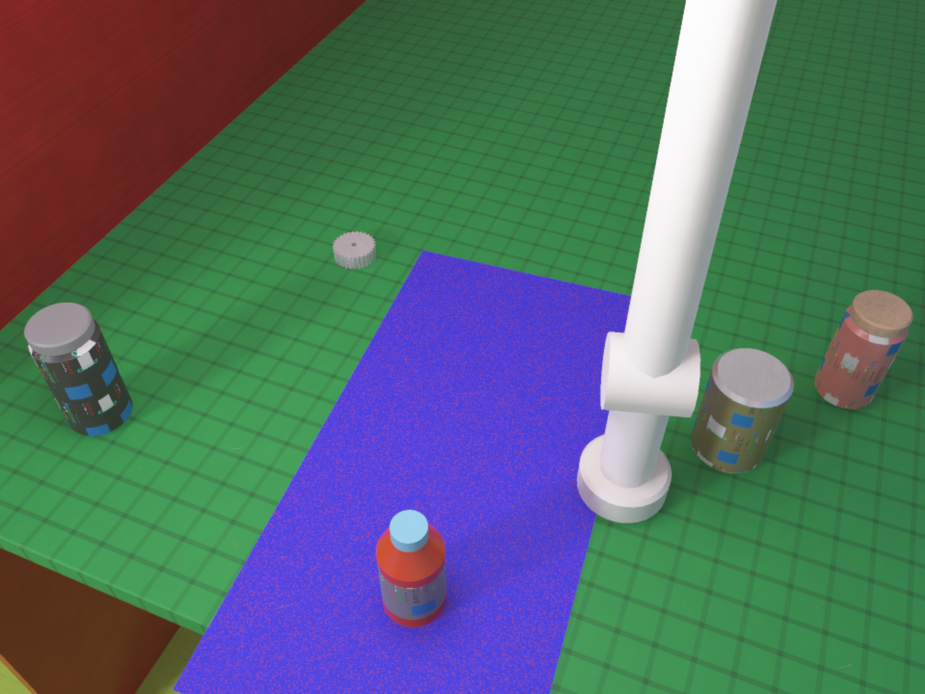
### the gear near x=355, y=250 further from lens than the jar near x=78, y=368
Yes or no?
yes

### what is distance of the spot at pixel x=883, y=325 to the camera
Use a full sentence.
The spot at pixel x=883, y=325 is at a depth of 80.2 cm.

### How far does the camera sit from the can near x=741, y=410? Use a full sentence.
The can near x=741, y=410 has a depth from the camera of 76.3 cm.

